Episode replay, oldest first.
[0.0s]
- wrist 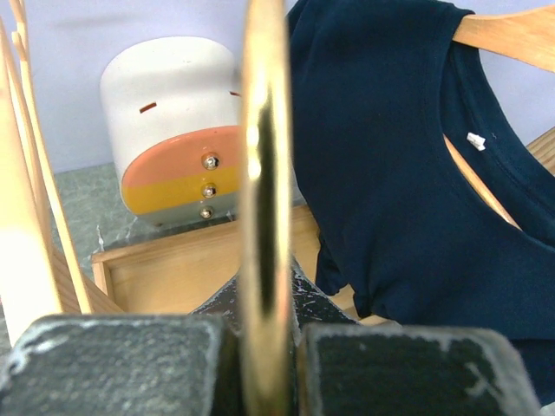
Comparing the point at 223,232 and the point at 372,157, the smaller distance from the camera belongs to the point at 372,157.
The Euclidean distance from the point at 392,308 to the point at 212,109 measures 374 millimetres.
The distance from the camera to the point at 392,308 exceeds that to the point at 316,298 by 404 millimetres.
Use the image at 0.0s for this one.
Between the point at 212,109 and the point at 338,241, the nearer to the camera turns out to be the point at 212,109.
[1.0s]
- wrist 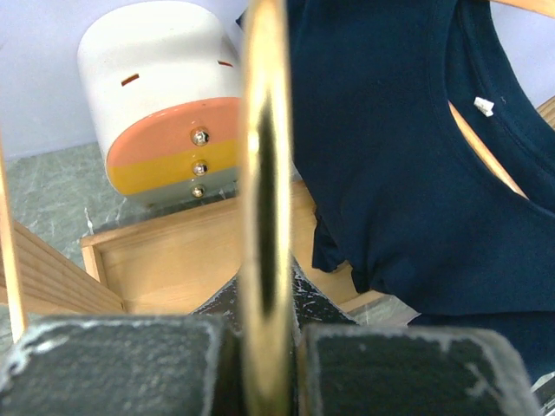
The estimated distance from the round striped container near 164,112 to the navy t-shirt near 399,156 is 254 millimetres.
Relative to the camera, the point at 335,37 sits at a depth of 327 millimetres.
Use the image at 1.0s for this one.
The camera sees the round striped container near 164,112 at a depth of 365 millimetres.
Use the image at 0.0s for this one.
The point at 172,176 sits 442 millimetres from the camera.
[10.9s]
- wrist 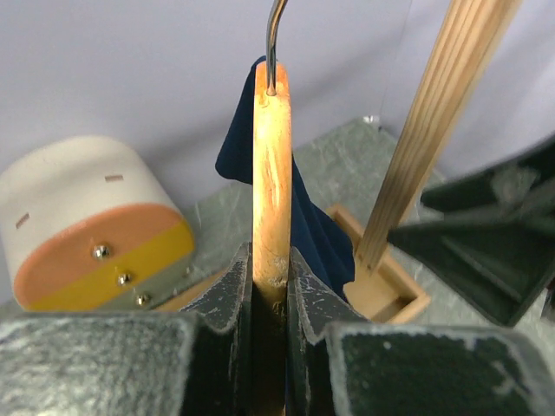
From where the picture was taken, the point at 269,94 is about 101 millimetres away.
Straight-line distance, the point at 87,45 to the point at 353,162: 559 millimetres.
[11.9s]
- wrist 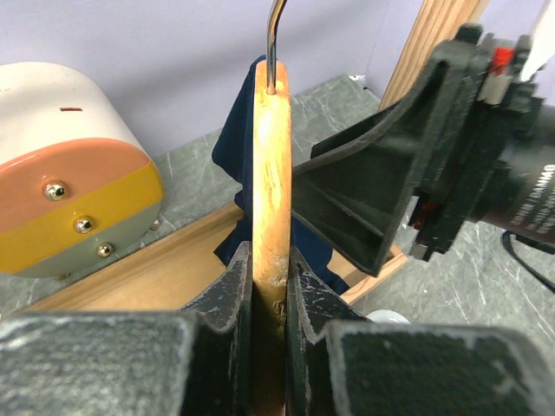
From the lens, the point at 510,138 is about 132 millimetres away.
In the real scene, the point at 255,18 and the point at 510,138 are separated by 543 millimetres, point to point.
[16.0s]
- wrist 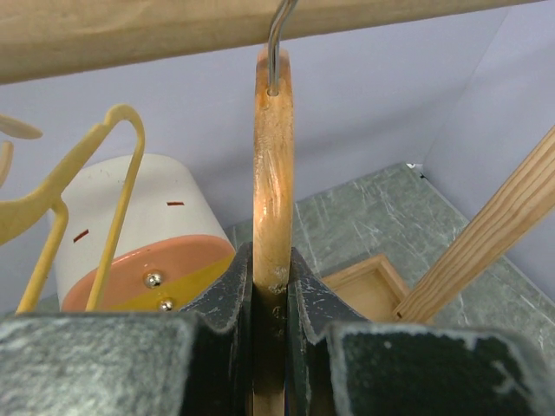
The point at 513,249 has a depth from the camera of 732 millimetres.
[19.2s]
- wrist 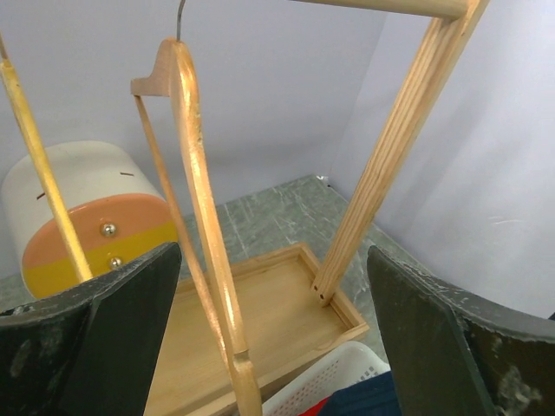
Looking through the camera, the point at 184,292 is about 638 millimetres away.
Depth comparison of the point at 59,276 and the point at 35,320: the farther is the point at 59,276.
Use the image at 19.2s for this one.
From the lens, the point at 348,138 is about 985 millimetres away.
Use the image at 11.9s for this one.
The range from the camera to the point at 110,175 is 410 millimetres.
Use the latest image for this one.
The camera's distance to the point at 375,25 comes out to 791 millimetres.
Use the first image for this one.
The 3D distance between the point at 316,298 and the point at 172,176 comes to 385 millimetres.
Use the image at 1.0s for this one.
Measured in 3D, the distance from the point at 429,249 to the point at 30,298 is 380 millimetres.
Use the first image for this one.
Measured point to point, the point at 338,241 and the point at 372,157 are 177 millimetres apart.
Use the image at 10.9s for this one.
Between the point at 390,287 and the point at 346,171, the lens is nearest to the point at 390,287.
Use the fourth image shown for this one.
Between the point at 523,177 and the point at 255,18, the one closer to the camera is the point at 523,177.
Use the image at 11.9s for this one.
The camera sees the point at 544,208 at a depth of 133 millimetres.
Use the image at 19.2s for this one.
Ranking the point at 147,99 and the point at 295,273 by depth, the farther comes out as the point at 295,273.
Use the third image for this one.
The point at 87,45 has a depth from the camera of 422 millimetres.
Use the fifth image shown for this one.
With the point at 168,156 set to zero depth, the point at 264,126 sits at -419 millimetres.
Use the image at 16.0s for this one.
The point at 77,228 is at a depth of 406 millimetres.
